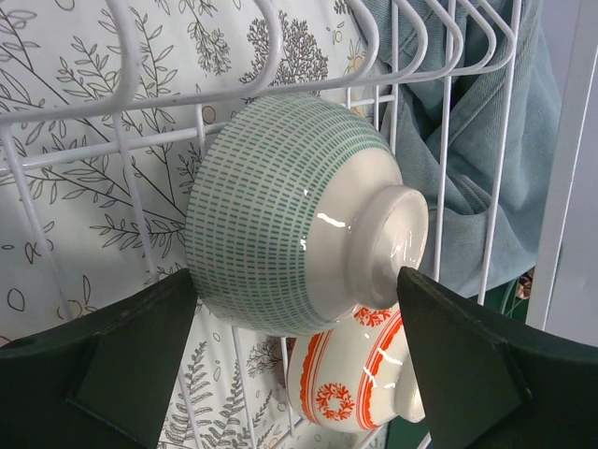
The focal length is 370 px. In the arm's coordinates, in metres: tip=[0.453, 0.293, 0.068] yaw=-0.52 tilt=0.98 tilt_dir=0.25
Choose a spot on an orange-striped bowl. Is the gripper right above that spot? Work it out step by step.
Orange-striped bowl: pixel (351, 383)
Spot straight below the gripper: (295, 275)
Gap right in the image ≈ 0.037 m
Gap up in the image ≈ -0.069 m
Image right, in the arm's axes = (cos(yaw), sin(yaw)) = (cos(-0.52), sin(-0.52)) = (0.868, -0.497)
Image up, in the arm's axes = (-sin(yaw), cos(yaw)) = (0.497, 0.868)
Move = gap right × image right + gap up × image up = 0.037 × (0.868, -0.497) + (-0.069) × (0.497, 0.868) = (-0.002, -0.078) m
New position = tip + move = (0.453, 0.293) + (-0.002, -0.078) = (0.451, 0.215) m
Length of the move = √((-0.002)² + (-0.078)²) = 0.078 m
Lined up (within 0.02 m)? 0.078 ≥ 0.02, so no
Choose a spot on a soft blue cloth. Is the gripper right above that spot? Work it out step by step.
Soft blue cloth: pixel (476, 94)
Spot straight below the gripper: (295, 275)
Gap right in the image ≈ 0.144 m
Gap up in the image ≈ 0.079 m
Image right, in the arm's axes = (cos(yaw), sin(yaw)) = (cos(-0.52), sin(-0.52)) = (0.868, -0.497)
Image up, in the arm's axes = (-sin(yaw), cos(yaw)) = (0.497, 0.868)
Move = gap right × image right + gap up × image up = 0.144 × (0.868, -0.497) + 0.079 × (0.497, 0.868) = (0.164, -0.003) m
New position = tip + move = (0.453, 0.293) + (0.164, -0.003) = (0.617, 0.290) m
Length of the move = √(0.164² + (-0.003)²) = 0.164 m
Lined up (within 0.02 m)? 0.164 ≥ 0.02, so no
